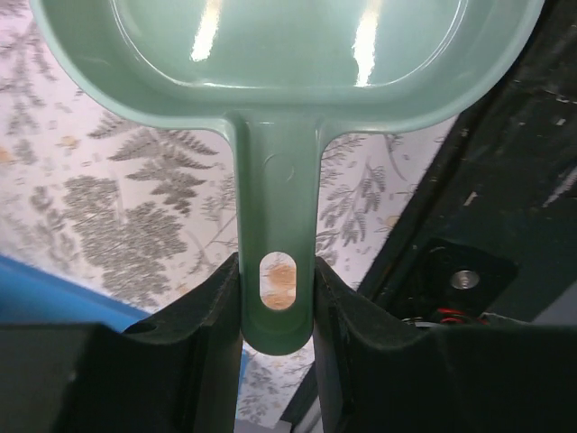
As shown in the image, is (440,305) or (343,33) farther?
(440,305)

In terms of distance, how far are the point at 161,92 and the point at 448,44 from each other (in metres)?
0.096

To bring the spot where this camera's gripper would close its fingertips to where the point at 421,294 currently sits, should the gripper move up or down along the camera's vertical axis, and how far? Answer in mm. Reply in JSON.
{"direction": "down", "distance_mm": 43}

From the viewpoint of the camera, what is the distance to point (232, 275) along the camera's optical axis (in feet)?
0.374

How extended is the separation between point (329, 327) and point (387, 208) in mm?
185

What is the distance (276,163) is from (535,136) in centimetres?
18.6

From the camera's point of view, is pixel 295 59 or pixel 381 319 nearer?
pixel 381 319

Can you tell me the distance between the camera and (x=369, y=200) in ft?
0.801

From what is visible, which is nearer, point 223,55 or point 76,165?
point 223,55

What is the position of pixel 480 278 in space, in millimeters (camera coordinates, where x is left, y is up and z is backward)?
(-152, -45, -267)

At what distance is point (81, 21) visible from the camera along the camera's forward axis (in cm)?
10.5

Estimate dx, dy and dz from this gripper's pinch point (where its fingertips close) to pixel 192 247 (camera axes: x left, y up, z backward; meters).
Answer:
(0.074, -0.005, -0.149)

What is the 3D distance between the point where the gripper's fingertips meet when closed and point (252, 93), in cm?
6.8

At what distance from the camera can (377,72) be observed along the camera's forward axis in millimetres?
116

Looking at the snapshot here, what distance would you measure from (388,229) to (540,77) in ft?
0.408

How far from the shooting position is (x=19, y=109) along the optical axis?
24.3 centimetres

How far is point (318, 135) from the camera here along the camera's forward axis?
0.325 ft

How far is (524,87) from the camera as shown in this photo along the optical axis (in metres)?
0.191

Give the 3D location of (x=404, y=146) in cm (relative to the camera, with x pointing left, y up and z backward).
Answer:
(-7.6, 4.5, -21.7)

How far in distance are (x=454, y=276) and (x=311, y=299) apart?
8.52 inches

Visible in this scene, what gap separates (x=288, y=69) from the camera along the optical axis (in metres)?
0.118

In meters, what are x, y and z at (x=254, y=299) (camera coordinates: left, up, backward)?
(0.008, -0.022, -0.100)

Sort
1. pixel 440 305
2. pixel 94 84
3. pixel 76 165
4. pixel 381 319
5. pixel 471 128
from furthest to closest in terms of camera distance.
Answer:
pixel 440 305, pixel 76 165, pixel 471 128, pixel 94 84, pixel 381 319

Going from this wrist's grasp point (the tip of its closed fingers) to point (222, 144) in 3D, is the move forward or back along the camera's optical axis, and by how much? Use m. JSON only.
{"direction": "forward", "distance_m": 0.086}

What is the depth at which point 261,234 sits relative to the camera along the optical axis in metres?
0.108

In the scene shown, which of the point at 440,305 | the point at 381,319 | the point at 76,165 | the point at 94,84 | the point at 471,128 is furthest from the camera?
the point at 440,305

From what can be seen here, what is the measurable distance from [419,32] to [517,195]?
166mm
